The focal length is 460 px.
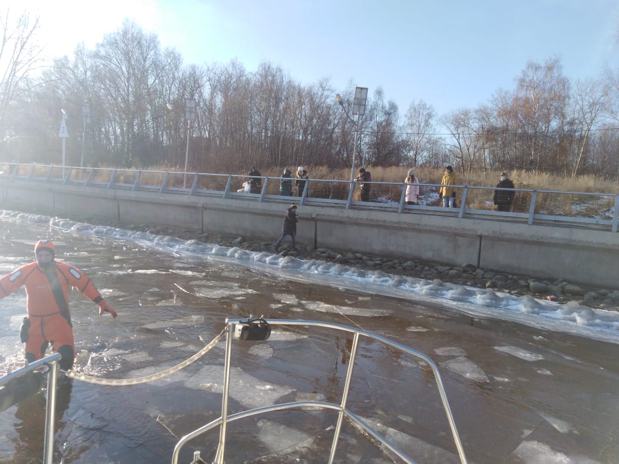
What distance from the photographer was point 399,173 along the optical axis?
22.7 meters

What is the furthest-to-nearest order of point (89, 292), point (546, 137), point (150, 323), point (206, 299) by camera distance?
point (546, 137), point (206, 299), point (150, 323), point (89, 292)

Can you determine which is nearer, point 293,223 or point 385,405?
point 385,405

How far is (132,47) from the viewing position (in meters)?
47.0

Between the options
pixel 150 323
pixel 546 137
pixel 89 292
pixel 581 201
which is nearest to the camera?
pixel 89 292

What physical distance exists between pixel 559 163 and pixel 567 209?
1898 centimetres

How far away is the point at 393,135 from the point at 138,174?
104 ft

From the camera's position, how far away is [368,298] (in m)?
9.73

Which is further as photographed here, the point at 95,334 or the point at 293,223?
the point at 293,223

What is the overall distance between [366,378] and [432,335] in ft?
7.29

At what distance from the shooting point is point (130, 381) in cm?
318

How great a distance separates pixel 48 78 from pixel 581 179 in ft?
168

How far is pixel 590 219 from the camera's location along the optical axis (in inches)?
439

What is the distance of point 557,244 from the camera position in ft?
35.8

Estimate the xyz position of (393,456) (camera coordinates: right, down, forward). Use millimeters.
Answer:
(712, 1912, 3906)

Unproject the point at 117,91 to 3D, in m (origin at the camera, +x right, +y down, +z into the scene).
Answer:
(-19.50, -14.24, 46.62)

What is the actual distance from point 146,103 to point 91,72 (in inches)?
277

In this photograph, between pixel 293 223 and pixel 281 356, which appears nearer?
pixel 281 356

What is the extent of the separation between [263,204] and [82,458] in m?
12.7

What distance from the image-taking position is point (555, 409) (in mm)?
5059

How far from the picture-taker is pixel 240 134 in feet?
111

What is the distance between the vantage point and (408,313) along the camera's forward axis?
8.69 meters

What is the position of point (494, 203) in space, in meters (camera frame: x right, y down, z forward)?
(5.31, -0.81, 13.15)
